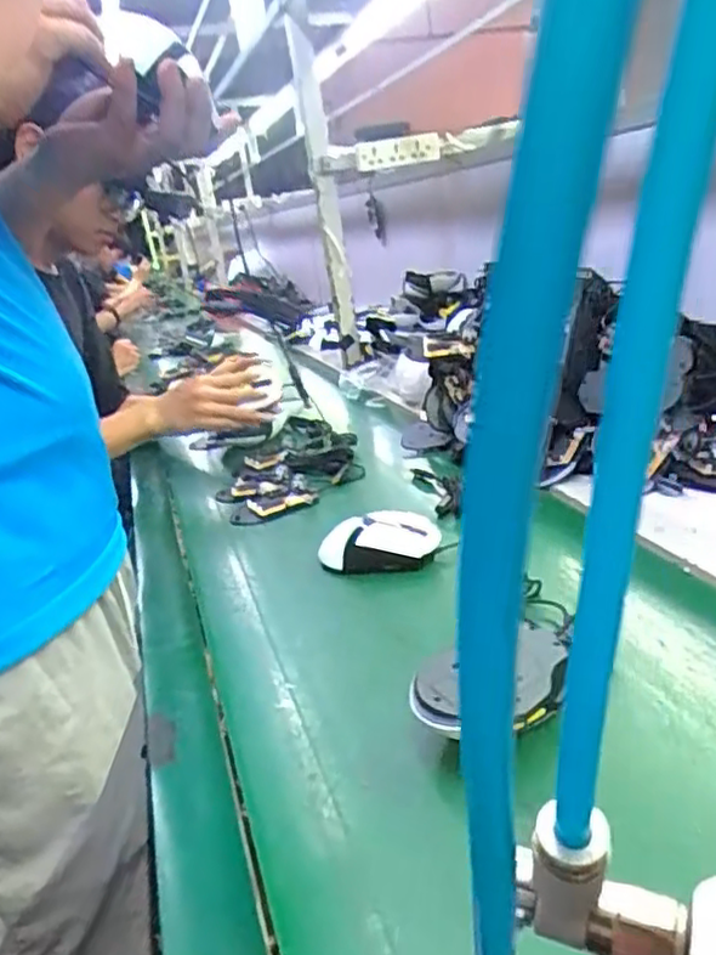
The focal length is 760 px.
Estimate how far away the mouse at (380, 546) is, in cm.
76.5
